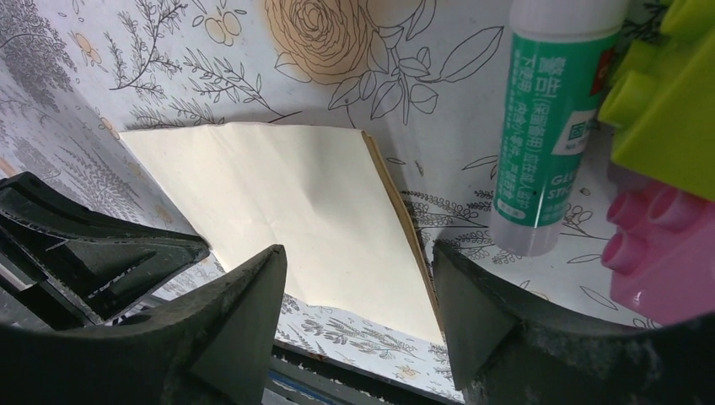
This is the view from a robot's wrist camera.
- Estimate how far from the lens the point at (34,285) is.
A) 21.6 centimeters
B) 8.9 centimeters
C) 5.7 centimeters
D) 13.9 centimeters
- A
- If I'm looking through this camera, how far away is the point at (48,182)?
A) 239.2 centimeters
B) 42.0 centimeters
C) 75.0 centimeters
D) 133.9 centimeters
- B
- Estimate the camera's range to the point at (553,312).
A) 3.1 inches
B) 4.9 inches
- A
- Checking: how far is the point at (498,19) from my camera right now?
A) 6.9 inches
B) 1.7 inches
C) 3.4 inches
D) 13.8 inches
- C
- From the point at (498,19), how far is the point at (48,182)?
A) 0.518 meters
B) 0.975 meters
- A
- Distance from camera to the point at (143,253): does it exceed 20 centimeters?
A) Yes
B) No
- A
